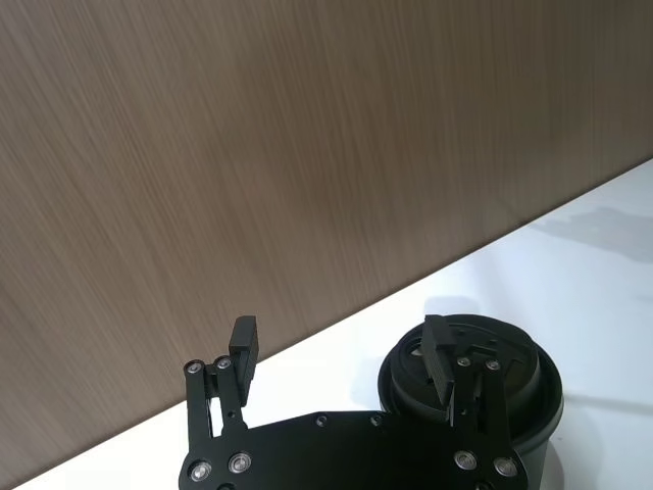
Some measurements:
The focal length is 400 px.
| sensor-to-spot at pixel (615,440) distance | 0.25 m |
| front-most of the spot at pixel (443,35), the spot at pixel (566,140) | The spot at pixel (443,35) |
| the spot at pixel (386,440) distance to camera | 0.12 m |
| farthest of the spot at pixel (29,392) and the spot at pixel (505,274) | The spot at pixel (505,274) |
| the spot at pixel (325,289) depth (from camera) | 0.43 m |
